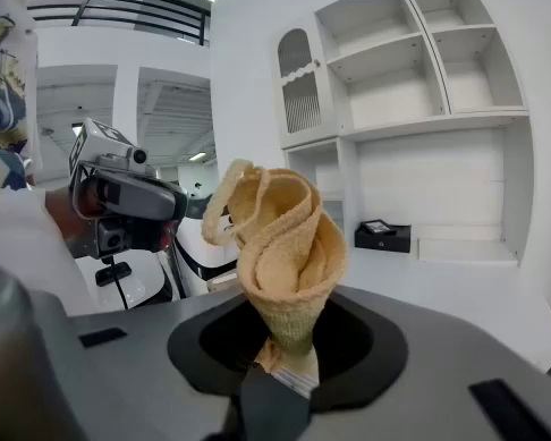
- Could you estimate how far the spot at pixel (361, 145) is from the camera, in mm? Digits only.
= 736
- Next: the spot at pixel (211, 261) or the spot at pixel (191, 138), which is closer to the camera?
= spot at pixel (211, 261)
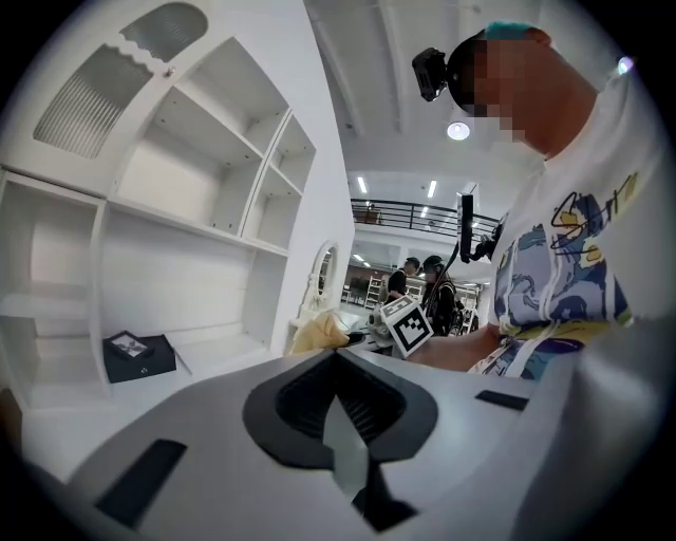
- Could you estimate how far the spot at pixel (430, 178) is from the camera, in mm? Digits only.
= 4231
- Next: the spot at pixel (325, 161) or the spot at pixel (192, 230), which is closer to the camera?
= spot at pixel (192, 230)
